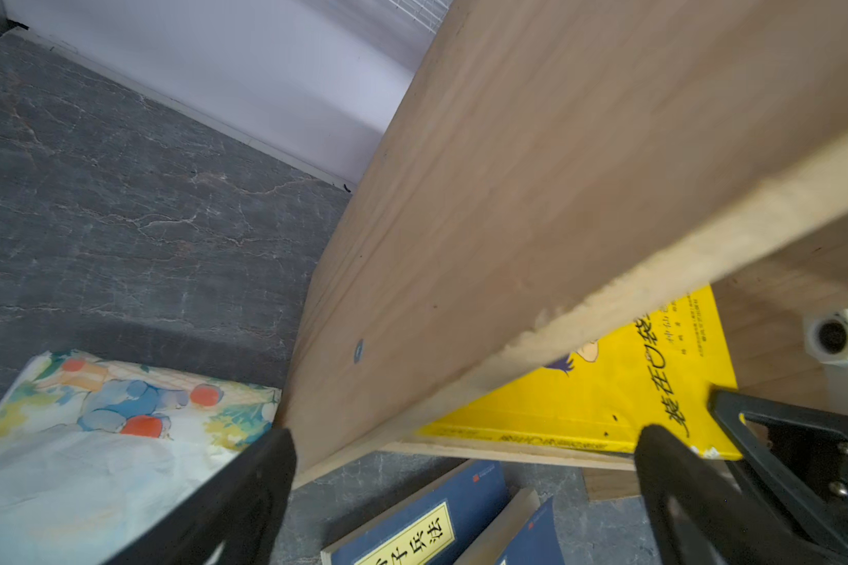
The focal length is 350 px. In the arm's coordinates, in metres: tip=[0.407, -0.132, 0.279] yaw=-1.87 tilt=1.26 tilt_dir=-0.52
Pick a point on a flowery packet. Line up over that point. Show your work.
Flowery packet: pixel (93, 429)
Spot straight below the gripper: (261, 538)
Offset right in the picture ≈ -0.113 m
Offset up in the picture ≈ 0.038 m
Picture right, in the arm's axes = (cos(yaw), sin(yaw)) = (cos(-1.87), sin(-1.87)) = (-0.295, -0.956)
Picture up, in the arm's axes = (-sin(yaw), cos(yaw)) = (0.956, -0.295)
Move = offset right * picture right + offset up * picture up = -0.113 * (-0.295, -0.956) + 0.038 * (0.956, -0.295) = (0.070, 0.097) m
New position = tip + move = (0.407, -0.132) + (0.070, 0.097) = (0.477, -0.035) m
Distance to move = sqrt(0.070^2 + 0.097^2) = 0.120 m
Lined up already (within 0.02 m)? 0.120 >= 0.02, so no
